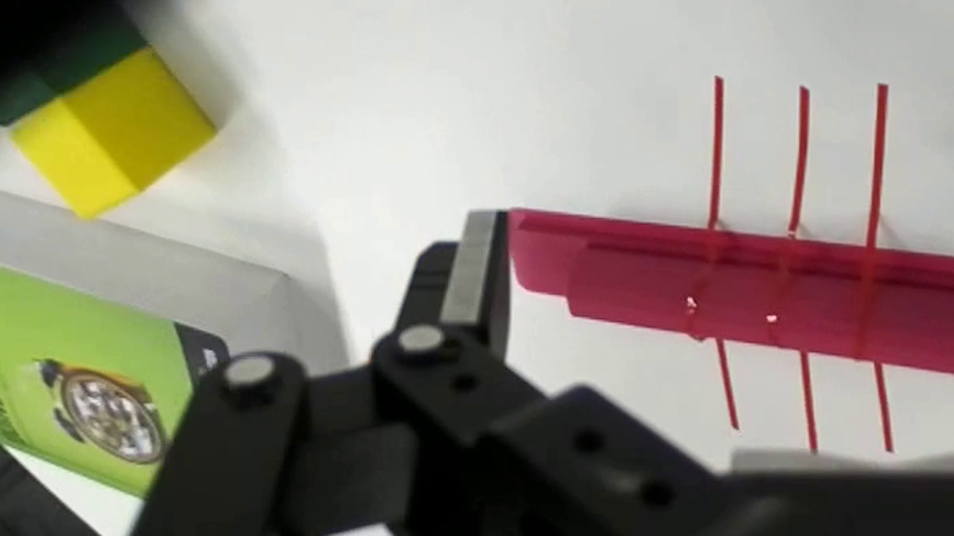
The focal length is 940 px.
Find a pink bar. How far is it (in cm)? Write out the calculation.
Location: (624, 269)
Edge pixels: (751, 343), (764, 235)
Span in pixels = sqrt((764 - 751)**2 + (343 - 235)**2) = 109 px
Real span ~ 3.9 cm
Depth = focal length * real span / span in pixels = 940 * 3.9 / 109 = 33.6 cm
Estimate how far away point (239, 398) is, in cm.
10.5
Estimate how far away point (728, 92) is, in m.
0.32
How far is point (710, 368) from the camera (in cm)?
38.7
